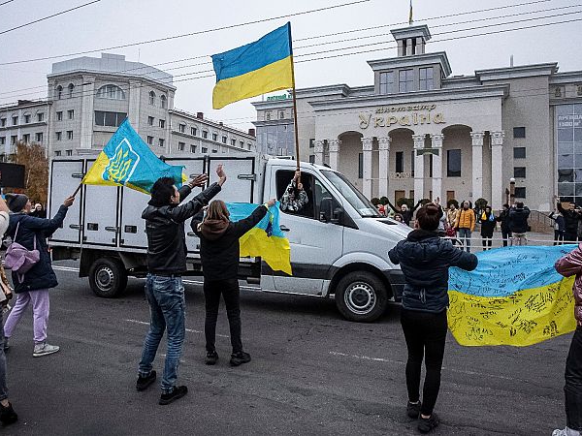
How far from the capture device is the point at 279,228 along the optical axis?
7562 mm

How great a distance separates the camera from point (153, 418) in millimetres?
4228

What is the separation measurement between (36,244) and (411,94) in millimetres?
45655

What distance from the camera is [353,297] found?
7.90 m

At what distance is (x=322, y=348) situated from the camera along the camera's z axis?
6.44m

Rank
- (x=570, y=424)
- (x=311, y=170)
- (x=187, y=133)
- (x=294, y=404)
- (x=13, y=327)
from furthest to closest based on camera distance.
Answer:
(x=187, y=133)
(x=311, y=170)
(x=13, y=327)
(x=294, y=404)
(x=570, y=424)

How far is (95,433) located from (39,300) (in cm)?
288

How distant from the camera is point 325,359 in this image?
19.5ft

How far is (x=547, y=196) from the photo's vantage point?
46.4 metres

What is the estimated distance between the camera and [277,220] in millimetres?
7304

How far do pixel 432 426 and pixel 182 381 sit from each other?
8.88 ft

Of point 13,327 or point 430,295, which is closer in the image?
point 430,295

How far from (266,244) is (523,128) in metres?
48.2

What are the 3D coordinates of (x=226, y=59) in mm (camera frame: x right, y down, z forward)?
(-976, -2403, 6947)

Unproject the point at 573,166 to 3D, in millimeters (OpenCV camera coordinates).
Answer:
(28344, -5203, 45513)

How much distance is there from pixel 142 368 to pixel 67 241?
6604 millimetres

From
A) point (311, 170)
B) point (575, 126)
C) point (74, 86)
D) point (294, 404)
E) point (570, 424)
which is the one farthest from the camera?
point (74, 86)

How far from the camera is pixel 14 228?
5.95 metres

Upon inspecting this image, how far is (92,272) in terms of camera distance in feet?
33.1

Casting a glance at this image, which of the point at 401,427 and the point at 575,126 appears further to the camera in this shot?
the point at 575,126

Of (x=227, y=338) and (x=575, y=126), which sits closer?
(x=227, y=338)

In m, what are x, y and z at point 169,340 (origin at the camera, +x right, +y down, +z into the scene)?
(-1.24, 1.25, 4.70)

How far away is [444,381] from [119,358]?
4.07m
